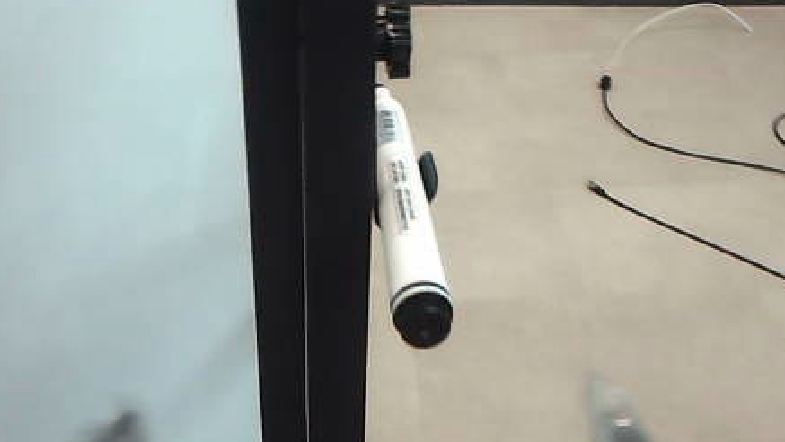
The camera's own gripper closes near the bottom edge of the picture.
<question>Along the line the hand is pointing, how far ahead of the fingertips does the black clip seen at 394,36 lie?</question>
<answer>0.135 meters more.</answer>
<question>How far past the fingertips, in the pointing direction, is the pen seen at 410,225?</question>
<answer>0.110 meters in the pointing direction.</answer>
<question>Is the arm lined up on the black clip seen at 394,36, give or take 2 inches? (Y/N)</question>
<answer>Y</answer>
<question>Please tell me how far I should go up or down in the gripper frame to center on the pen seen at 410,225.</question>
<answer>Move the gripper 0.062 meters down.</answer>
